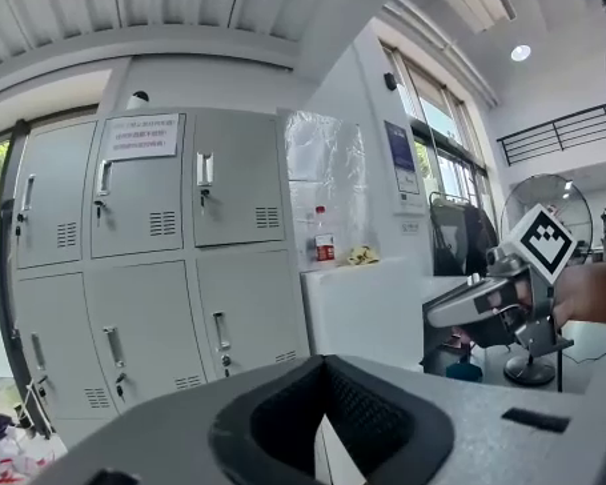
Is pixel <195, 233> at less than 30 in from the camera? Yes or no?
Yes
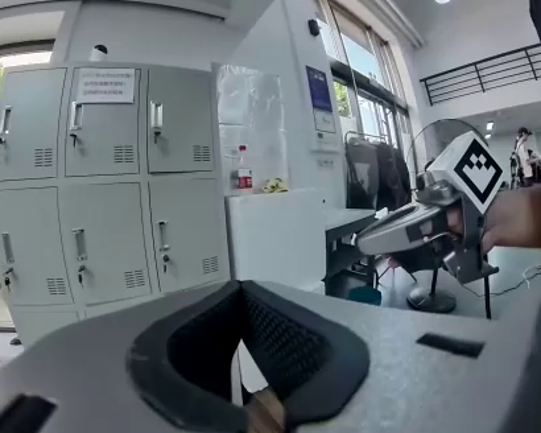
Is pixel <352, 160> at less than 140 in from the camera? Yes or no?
Yes
